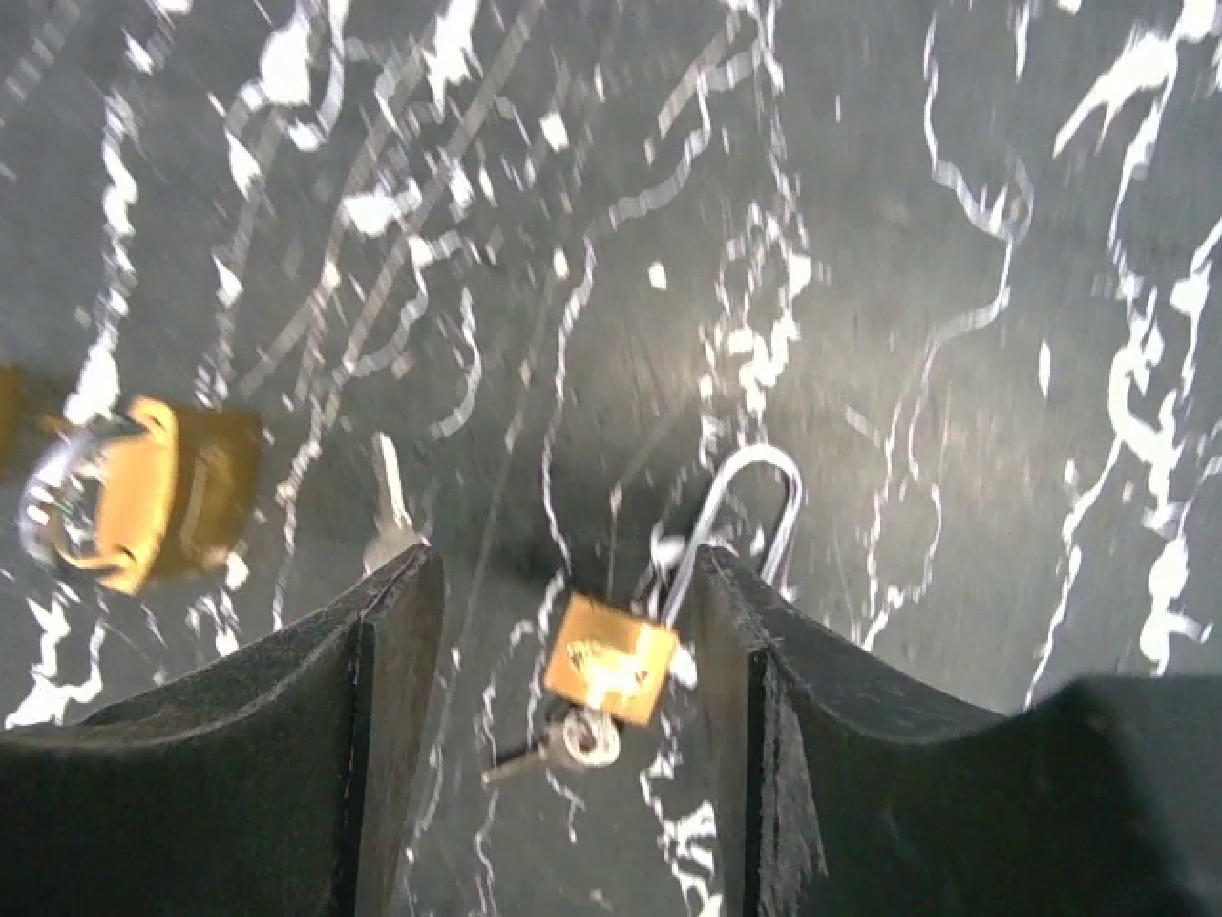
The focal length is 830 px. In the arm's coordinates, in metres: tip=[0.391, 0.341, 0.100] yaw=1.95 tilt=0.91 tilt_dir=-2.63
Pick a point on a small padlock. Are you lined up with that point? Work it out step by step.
Small padlock: at (611, 656)
Where the gripper would land if lowered vertically: (619, 539)
Error right in the picture ≈ 0.000 m
Error up in the picture ≈ -0.030 m
Picture right, in the arm's axes = (cos(yaw), sin(yaw)) = (cos(1.95), sin(1.95)) = (-0.370, 0.929)
Picture up, in the arm's axes = (-sin(yaw), cos(yaw)) = (-0.929, -0.370)
Move = error right · picture right + error up · picture up = 0.000 · (-0.370, 0.929) + (-0.030) · (-0.929, -0.370) = (0.028, 0.011) m
Goal = tip + move = (0.391, 0.341) + (0.028, 0.011) = (0.419, 0.352) m
Length of the move = √(0.028² + 0.011²) = 0.030 m
Lined up (within 0.02 m)? 0.030 ≥ 0.02, so no
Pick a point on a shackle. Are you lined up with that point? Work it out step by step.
Shackle: at (751, 451)
Where the gripper would land if lowered vertically: (619, 539)
Error right in the picture ≈ 0.036 m
Error up in the picture ≈ 0.023 m
Picture right, in the arm's axes = (cos(yaw), sin(yaw)) = (cos(1.95), sin(1.95)) = (-0.370, 0.929)
Picture up, in the arm's axes = (-sin(yaw), cos(yaw)) = (-0.929, -0.370)
Move = error right · picture right + error up · picture up = 0.036 · (-0.370, 0.929) + 0.023 · (-0.929, -0.370) = (-0.035, 0.025) m
Goal = tip + move = (0.391, 0.341) + (-0.035, 0.025) = (0.356, 0.366) m
Length of the move = √((-0.035)² + 0.025²) = 0.043 m
Lined up (within 0.02 m)? 0.043 ≥ 0.02, so no
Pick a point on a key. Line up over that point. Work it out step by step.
Key: at (550, 746)
Where the gripper would land if lowered vertically: (619, 539)
Error right in the picture ≈ -0.019 m
Error up in the picture ≈ -0.057 m
Picture right, in the arm's axes = (cos(yaw), sin(yaw)) = (cos(1.95), sin(1.95)) = (-0.370, 0.929)
Picture up, in the arm's axes = (-sin(yaw), cos(yaw)) = (-0.929, -0.370)
Move = error right · picture right + error up · picture up = -0.019 · (-0.370, 0.929) + (-0.057) · (-0.929, -0.370) = (0.060, 0.003) m
Goal = tip + move = (0.391, 0.341) + (0.060, 0.003) = (0.451, 0.344) m
Length of the move = √(0.060² + 0.003²) = 0.060 m
Lined up already (within 0.02 m)? 0.060 ≥ 0.02, so no
